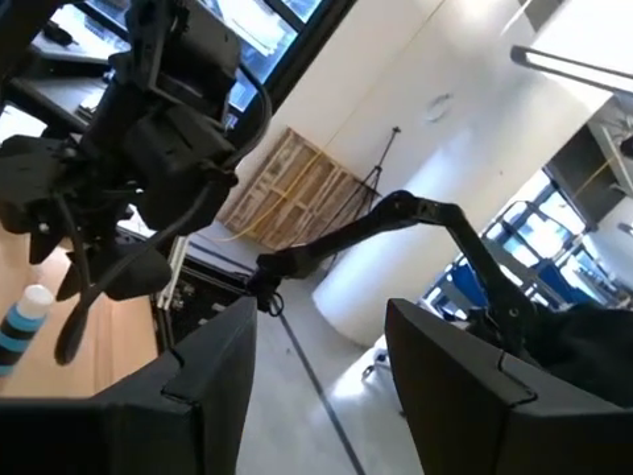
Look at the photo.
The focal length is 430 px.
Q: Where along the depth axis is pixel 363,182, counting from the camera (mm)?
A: Roughly 3853 millimetres from the viewpoint.
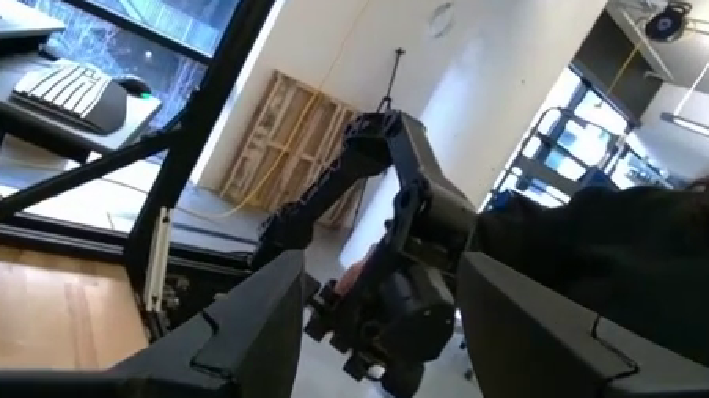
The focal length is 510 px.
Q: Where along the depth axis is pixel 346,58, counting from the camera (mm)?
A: Roughly 3550 millimetres from the viewpoint.
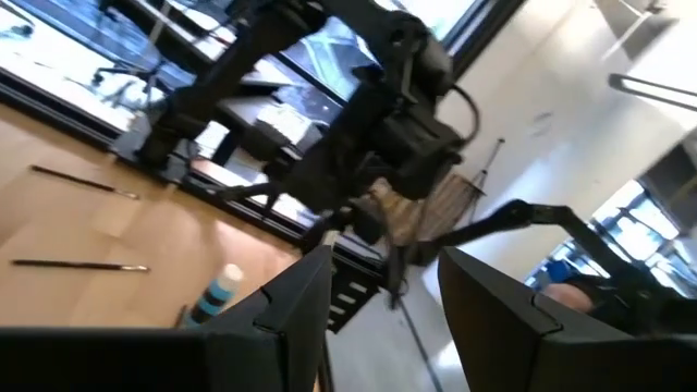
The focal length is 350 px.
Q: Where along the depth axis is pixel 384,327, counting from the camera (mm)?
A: Roughly 2526 millimetres from the viewpoint.
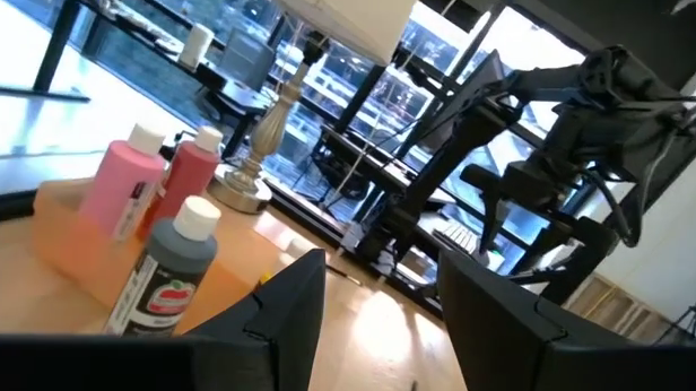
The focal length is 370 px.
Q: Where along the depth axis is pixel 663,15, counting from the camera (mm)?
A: Roughly 3043 millimetres from the viewpoint.
